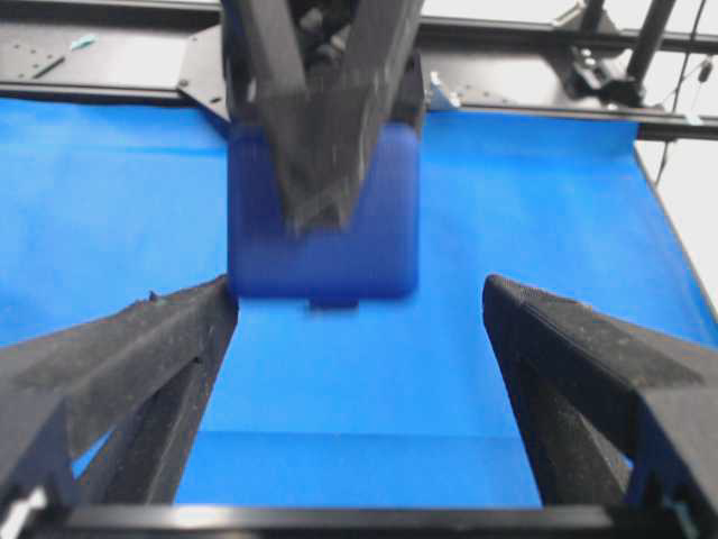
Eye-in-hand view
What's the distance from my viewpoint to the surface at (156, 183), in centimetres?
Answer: 58.2cm
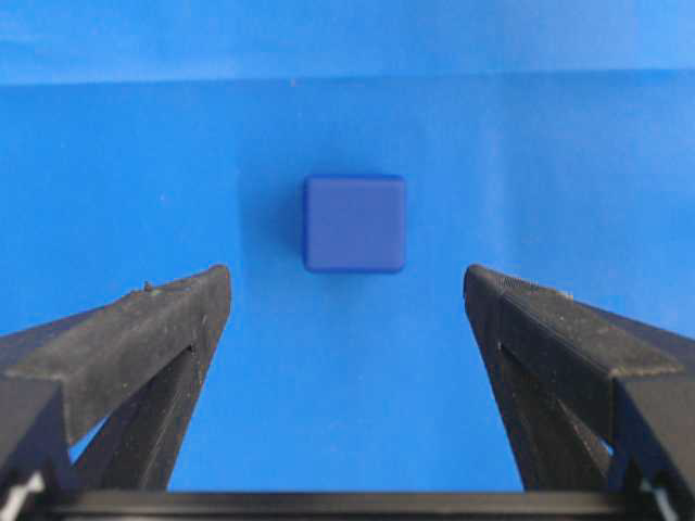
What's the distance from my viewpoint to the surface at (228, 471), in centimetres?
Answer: 31.8cm
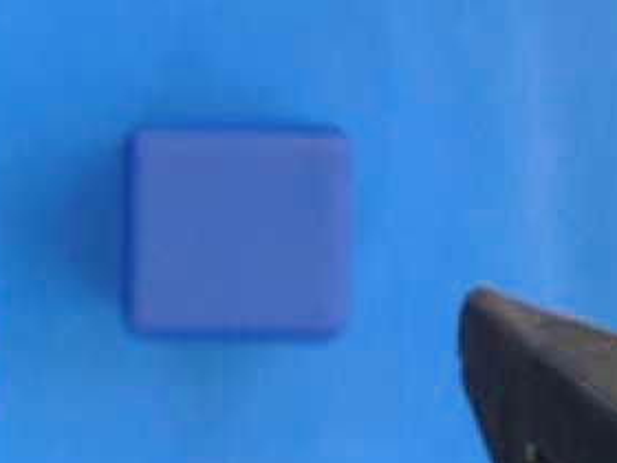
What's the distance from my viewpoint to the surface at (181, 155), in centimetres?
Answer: 24.4cm
